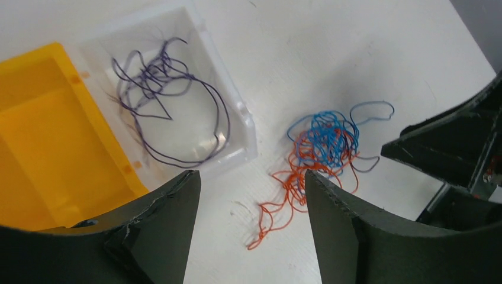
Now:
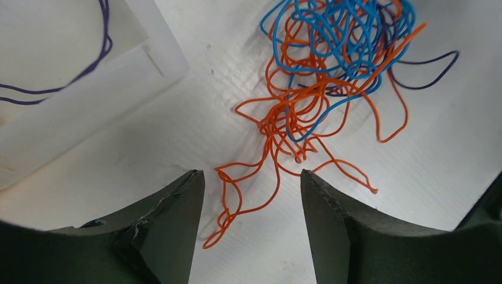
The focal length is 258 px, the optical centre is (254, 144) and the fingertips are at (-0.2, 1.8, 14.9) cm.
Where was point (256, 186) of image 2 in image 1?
[280, 216]
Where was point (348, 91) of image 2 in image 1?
[329, 172]
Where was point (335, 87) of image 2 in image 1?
[322, 168]
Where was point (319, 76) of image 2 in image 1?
[315, 163]
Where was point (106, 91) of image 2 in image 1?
[220, 165]
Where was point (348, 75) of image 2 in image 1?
[328, 165]
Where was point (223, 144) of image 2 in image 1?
[264, 192]
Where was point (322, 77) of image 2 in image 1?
[316, 163]
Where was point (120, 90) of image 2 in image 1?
[222, 163]
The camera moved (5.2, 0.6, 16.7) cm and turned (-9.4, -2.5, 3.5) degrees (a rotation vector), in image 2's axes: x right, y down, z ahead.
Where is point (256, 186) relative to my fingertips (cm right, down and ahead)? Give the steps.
In image 1: (280, 216)
Lens distortion: small
With the camera's turn undone = (280, 216) rotated by (9.4, 2.5, -3.5) degrees = (293, 170)
Parallax in x = 293 − 256 = 37 px
Pixels from centre = 293 − 254 = 39 px
Depth = (focal length × move right − pixels from centre × move ahead) ÷ parallax = (258 × 5.2 − 39 × 16.7) ÷ 37 = (1341.6 − 651.3) ÷ 37 = 690.3 ÷ 37 = 18.7 cm
Right of the camera = (x − centre x) × depth ÷ focal length = (256 − 254) × 18.7 ÷ 258 = 0.1 cm
Down from the camera = (y − centre y) × depth ÷ focal length = (186 − 144) × 18.7 ÷ 258 = 3.0 cm
From the fingertips = (right, down, depth) − fingertips = (0.1, 3.0, 18.7) − (-0.2, 1.8, 14.9) = (0.3, 1.2, 3.8) cm
Between the fingers? no
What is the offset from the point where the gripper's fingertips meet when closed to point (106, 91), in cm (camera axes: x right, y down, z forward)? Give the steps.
In image 1: (220, 165)
Lens distortion: small
With the camera's turn undone = (220, 165) rotated by (9.4, 2.5, -3.5) degrees = (231, 124)
Parallax in x = 231 − 106 = 125 px
Pixels from centre = 231 − 254 = -23 px
Depth = (focal length × move right − pixels from centre × move ahead) ÷ parallax = (258 × 5.2 − (-23) × 16.7) ÷ 125 = (1341.6 − (-384.1)) ÷ 125 = 1725.7 ÷ 125 = 13.8 cm
Right of the camera = (x − centre x) × depth ÷ focal length = (106 − 254) × 13.8 ÷ 258 = -7.9 cm
Down from the camera = (y − centre y) × depth ÷ focal length = (91 − 144) × 13.8 ÷ 258 = -2.8 cm
From the fingertips = (right, down, depth) − fingertips = (-7.9, -2.8, 13.8) − (-0.2, 1.8, 14.9) = (-7.7, -4.6, -1.1) cm
Between the fingers? no
